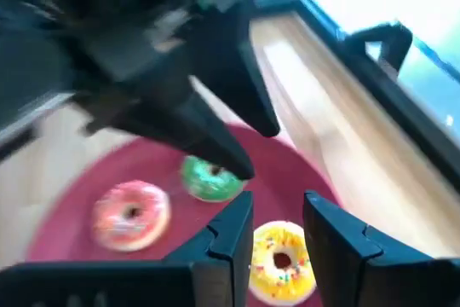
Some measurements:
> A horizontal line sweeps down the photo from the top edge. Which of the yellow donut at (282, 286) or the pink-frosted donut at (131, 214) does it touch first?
The pink-frosted donut
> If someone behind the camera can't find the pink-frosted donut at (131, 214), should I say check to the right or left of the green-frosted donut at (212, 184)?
Left
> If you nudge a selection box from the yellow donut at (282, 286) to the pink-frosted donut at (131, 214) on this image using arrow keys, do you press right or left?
Left
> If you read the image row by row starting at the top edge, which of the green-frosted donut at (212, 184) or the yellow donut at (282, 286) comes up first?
The green-frosted donut
